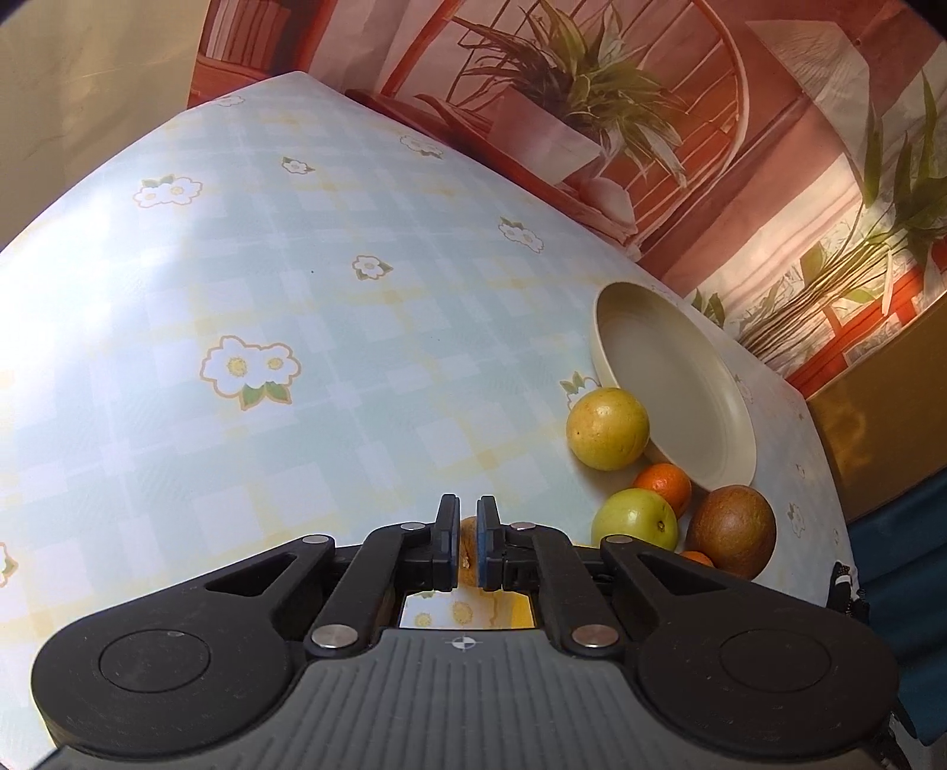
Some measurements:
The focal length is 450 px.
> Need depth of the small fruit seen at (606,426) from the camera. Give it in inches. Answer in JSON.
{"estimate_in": 8.9}
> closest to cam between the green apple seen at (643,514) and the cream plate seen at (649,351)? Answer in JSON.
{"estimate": "green apple"}
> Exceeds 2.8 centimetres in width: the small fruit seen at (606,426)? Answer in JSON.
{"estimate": true}
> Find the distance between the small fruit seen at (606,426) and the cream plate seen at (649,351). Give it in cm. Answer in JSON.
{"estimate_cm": 16.2}
